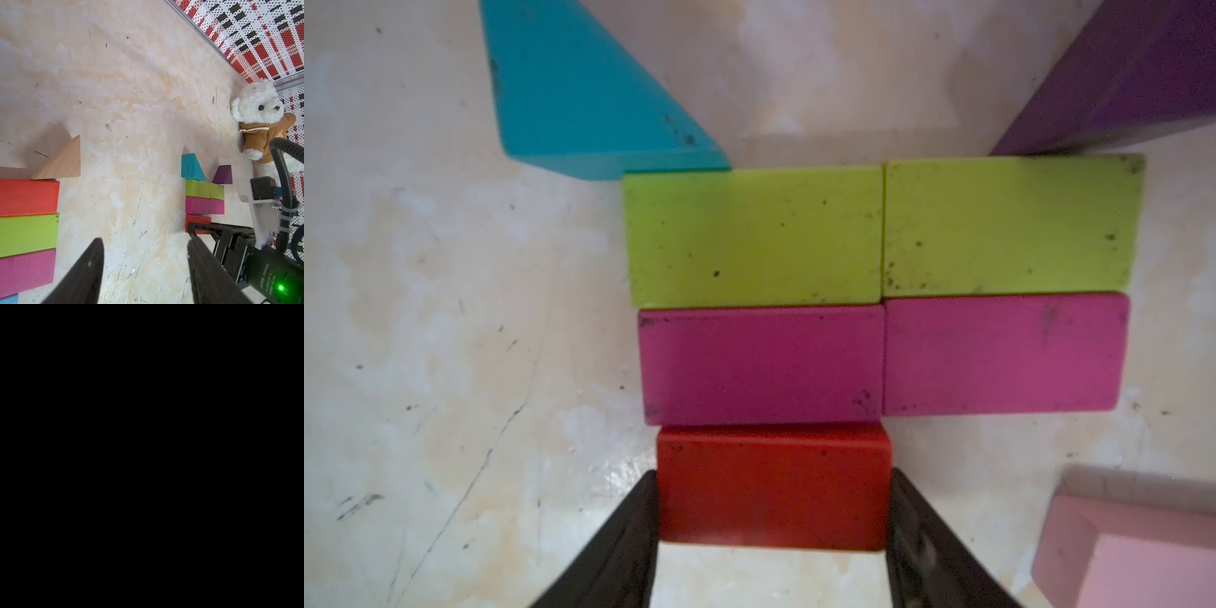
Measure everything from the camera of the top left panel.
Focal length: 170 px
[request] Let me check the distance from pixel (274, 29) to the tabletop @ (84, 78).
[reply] Roughly 22.6 inches
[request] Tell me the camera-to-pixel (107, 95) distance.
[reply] Roughly 9.3 inches
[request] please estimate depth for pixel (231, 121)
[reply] Roughly 19.7 inches
